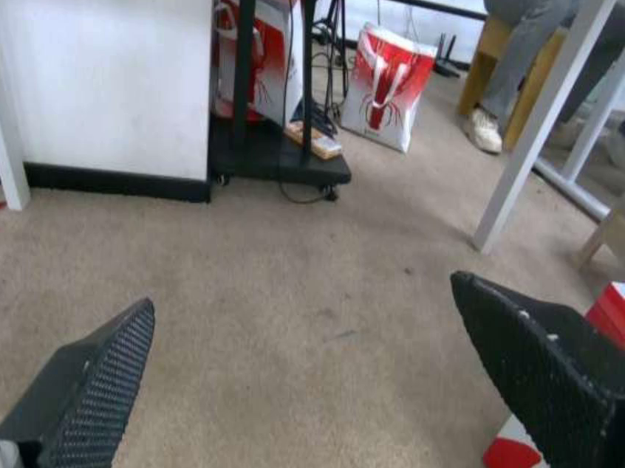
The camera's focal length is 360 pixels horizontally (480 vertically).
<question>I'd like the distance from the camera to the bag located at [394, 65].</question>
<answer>4.4 feet</answer>
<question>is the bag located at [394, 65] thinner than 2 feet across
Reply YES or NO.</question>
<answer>YES</answer>
